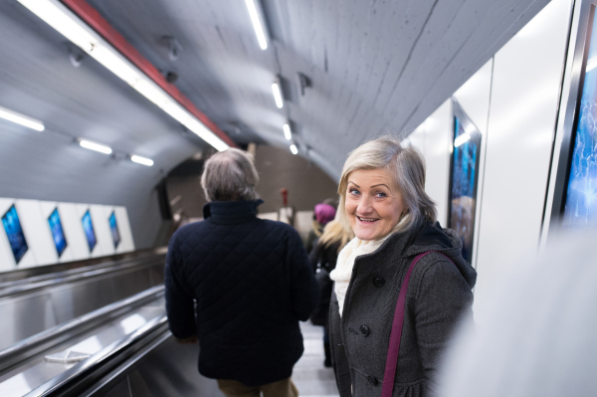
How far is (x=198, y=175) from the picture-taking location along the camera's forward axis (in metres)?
13.1

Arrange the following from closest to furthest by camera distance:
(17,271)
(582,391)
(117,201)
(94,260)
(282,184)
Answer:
1. (582,391)
2. (17,271)
3. (94,260)
4. (117,201)
5. (282,184)

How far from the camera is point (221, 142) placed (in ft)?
31.7

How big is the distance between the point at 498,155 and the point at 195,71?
19.8 ft

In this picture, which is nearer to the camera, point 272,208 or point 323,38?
point 323,38

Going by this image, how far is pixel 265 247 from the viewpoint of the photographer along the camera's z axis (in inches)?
72.6

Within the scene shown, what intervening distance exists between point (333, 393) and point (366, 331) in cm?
261

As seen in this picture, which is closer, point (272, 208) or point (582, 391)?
point (582, 391)

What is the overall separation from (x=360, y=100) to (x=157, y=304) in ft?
12.0

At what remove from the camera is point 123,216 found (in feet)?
32.3

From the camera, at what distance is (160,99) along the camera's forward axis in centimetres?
590

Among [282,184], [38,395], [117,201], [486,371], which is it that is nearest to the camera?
[486,371]

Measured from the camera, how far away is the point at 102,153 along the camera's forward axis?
817 centimetres

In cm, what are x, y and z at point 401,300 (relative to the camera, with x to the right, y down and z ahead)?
(33, 32, 101)

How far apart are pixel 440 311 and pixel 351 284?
312mm

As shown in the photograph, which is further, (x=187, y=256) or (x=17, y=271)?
(x=17, y=271)

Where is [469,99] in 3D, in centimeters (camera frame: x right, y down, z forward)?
(112, -65, 210)

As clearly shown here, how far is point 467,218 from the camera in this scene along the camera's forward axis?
2092 millimetres

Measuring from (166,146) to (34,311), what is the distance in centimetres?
779

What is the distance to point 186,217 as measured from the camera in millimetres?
13219

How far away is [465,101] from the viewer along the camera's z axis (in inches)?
85.1

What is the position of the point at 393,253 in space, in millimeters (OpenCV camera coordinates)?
(321, 185, 1079)

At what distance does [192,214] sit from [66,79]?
27.4ft
